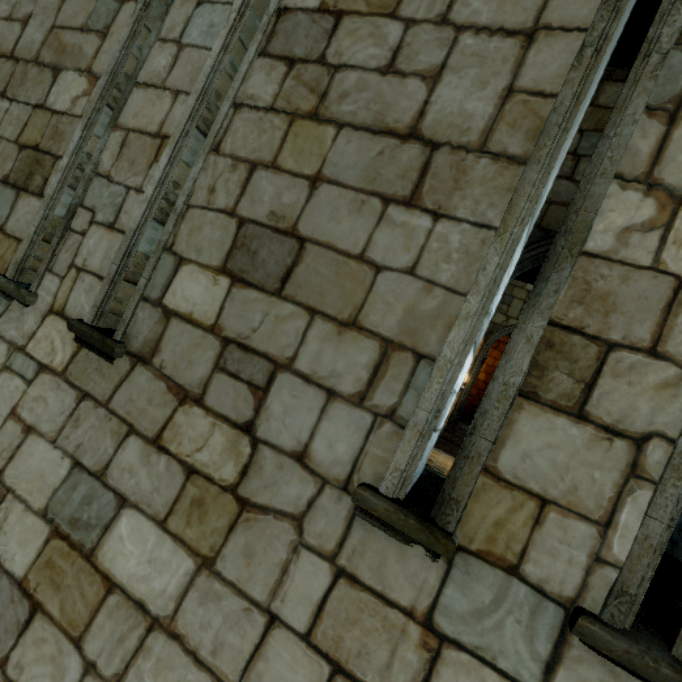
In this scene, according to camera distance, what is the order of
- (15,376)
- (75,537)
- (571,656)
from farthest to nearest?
(15,376) > (75,537) > (571,656)

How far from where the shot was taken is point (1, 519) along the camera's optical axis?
7.92 feet

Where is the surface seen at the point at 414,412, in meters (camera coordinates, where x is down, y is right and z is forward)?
(0.34, 0.35, 2.04)

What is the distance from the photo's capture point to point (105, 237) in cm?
286

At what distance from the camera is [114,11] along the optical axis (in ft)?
10.7

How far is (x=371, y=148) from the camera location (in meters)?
2.38

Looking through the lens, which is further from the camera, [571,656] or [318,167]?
[318,167]

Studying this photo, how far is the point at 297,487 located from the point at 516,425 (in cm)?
109

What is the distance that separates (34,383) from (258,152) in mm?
2144

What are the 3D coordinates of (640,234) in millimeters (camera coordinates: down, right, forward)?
(-465, 1302, 1927)

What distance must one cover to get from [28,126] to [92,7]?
1137 mm

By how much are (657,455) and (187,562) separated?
2190mm

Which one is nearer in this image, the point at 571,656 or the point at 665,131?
the point at 571,656

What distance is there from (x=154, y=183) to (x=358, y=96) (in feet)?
4.79

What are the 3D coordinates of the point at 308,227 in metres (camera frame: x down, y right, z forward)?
(-0.65, -0.19, 2.40)

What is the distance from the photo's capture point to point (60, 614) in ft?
7.04

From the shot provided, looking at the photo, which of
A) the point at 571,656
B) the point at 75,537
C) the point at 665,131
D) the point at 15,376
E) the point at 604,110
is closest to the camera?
the point at 571,656

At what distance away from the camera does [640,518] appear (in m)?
1.74

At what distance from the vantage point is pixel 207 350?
8.04 ft

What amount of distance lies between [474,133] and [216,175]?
5.15 ft

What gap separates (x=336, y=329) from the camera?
225 centimetres

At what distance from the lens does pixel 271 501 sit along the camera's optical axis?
213cm
